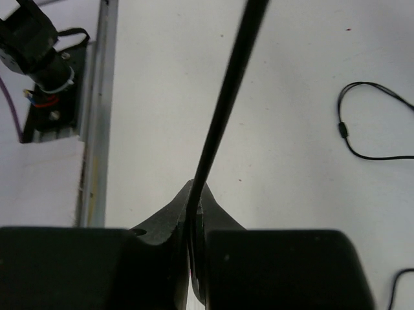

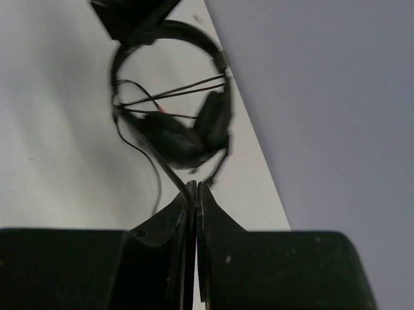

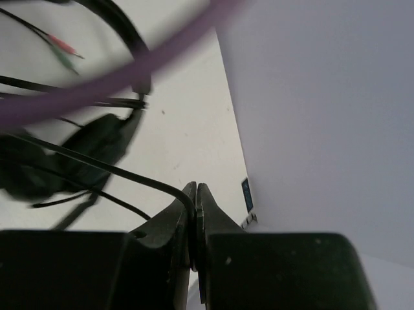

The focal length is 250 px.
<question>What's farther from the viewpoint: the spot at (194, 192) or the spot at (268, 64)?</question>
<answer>The spot at (268, 64).</answer>
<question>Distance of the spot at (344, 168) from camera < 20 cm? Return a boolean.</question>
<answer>False</answer>
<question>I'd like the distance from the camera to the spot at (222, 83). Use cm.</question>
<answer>60.1 cm.</answer>
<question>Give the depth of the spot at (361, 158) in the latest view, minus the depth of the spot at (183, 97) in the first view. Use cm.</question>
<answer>11.1 cm.</answer>
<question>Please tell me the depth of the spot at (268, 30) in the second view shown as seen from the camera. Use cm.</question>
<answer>58.3 cm.</answer>
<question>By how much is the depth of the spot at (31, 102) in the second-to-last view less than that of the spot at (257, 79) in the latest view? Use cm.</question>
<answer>17.7 cm.</answer>
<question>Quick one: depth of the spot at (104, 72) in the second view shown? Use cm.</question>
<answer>47.8 cm.</answer>
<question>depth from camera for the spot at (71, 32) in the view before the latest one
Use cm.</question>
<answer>45.6 cm.</answer>
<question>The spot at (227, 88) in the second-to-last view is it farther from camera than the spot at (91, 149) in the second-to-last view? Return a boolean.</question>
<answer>False</answer>
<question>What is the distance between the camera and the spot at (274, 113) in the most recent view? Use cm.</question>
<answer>58.5 cm.</answer>
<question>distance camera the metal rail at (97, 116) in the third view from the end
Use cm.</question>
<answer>42.6 cm.</answer>
